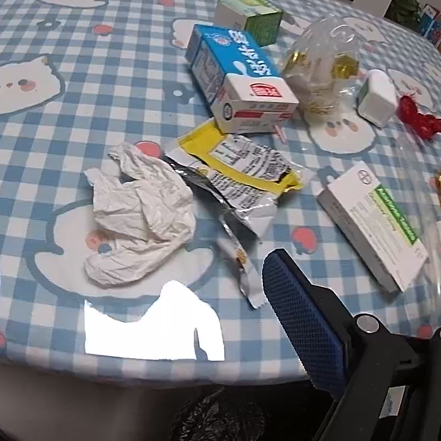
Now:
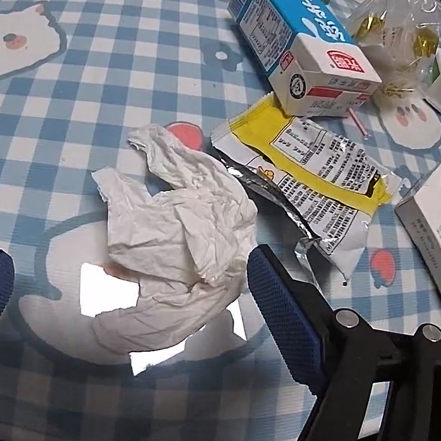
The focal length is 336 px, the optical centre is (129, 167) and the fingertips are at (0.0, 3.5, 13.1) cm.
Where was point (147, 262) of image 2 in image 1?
[119, 224]
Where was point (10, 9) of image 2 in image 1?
[21, 60]
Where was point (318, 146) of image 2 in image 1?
[245, 153]
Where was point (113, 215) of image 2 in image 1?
[96, 193]
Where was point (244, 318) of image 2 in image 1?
[188, 267]
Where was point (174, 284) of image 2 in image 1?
[137, 240]
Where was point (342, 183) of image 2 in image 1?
[260, 176]
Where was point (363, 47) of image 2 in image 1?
[288, 77]
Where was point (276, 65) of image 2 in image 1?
[215, 97]
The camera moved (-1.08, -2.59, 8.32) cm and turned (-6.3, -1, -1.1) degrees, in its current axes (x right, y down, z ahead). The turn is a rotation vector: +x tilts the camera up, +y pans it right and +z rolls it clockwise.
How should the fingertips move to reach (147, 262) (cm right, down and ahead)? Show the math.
Match in image 1: (119, 224)
Lens distortion: small
With the camera's turn undone = (119, 224) rotated by (6.3, 1, 1.1) degrees = (124, 186)
Parallax in y = 186 − 262 = -76 px
Pixels from centre = 186 − 167 = 19 px
Depth = (focal length × move down − pixels from centre × move ahead) ÷ parallax = (336 × (-2.59) − 19 × 8.32) ÷ (-76) = (-870.24 − 158.08) ÷ (-76) = -1028.32 ÷ (-76) = 13.5 cm
Right of the camera ≈ 0.7 cm
Down from the camera ≈ 4.0 cm
From the fingertips = (right, down, depth) − fingertips = (0.7, 4.0, 13.5) − (0.0, 3.5, 13.1) = (0.7, 0.5, 0.4) cm
Is that point where the fingertips would close? yes
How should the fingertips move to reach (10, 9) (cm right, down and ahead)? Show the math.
Match in image 1: (21, 60)
Lens distortion: too large to triangulate
Estimated depth ≈ 23.6 cm
Right of the camera ≈ -9.6 cm
Down from the camera ≈ -12.6 cm
From the fingertips = (right, down, depth) − fingertips = (-9.6, -12.6, 23.6) − (0.0, 3.5, 13.1) = (-9.6, -16.1, 10.5) cm
Is that point where the fingertips would close? no
